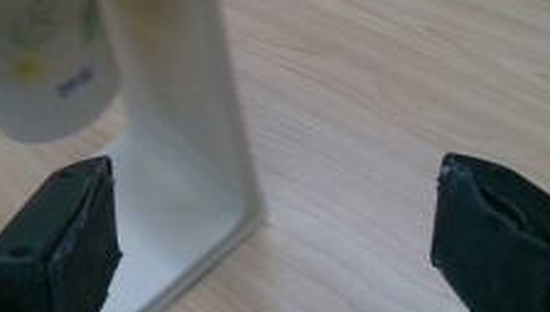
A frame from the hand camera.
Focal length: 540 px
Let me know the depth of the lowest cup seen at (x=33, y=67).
Somewhere near 16.4 cm.
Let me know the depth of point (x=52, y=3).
Somewhere near 15.6 cm.
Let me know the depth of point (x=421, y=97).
Somewhere near 32.6 cm.
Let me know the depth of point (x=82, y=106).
Somewhere near 18.7 cm.
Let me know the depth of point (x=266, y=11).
Somewhere near 40.1 cm.
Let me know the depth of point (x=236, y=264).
Somewhere near 26.4 cm.
